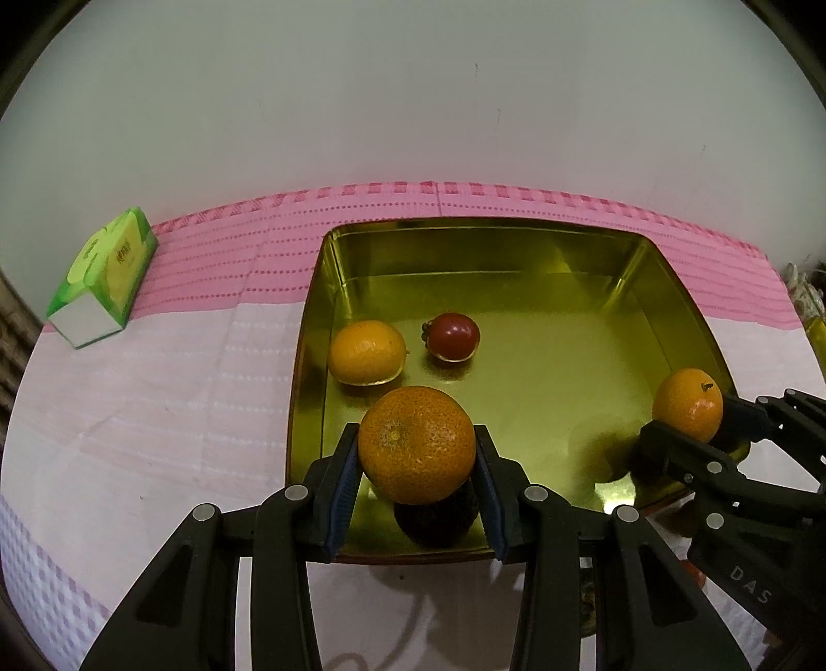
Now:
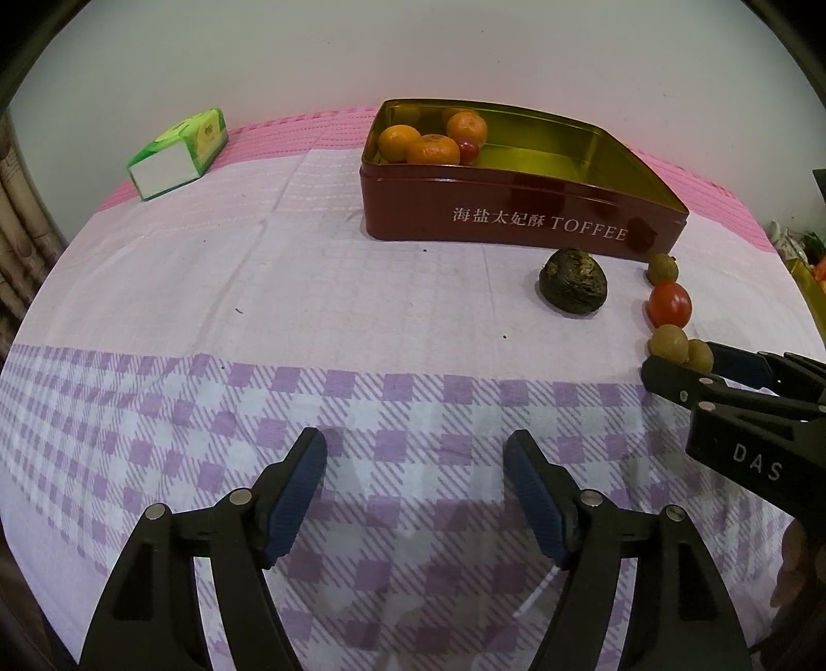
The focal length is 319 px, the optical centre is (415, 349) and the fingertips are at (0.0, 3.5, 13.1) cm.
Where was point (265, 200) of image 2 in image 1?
[193, 431]
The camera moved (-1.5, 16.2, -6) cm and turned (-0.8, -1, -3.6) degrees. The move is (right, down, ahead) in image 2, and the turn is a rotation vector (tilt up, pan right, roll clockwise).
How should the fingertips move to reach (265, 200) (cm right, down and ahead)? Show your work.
In image 1: (193, 431)
Lens distortion: too large to triangulate
Depth by eye ≈ 22.2 cm
Right of the camera ≈ -12.5 cm
Down from the camera ≈ -12.4 cm
Offset = (right, down, depth) - fingertips = (-12.5, -12.4, 22.2) - (0.0, 3.5, 13.1) = (-12.5, -15.9, 9.1) cm
If I closed now, would that point be between the fingertips? no
